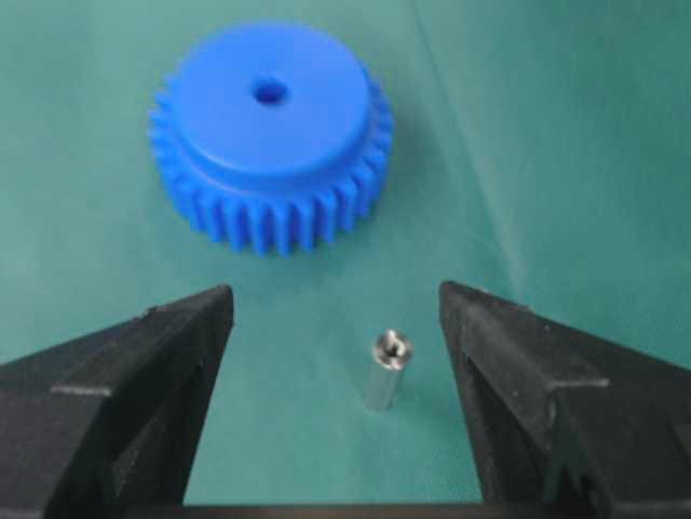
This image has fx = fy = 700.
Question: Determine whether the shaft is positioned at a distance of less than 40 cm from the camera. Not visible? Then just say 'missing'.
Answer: Yes.

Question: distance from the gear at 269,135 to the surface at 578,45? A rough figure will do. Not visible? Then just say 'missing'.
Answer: Approx. 18 cm.

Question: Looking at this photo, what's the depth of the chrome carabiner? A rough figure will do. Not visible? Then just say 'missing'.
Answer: missing

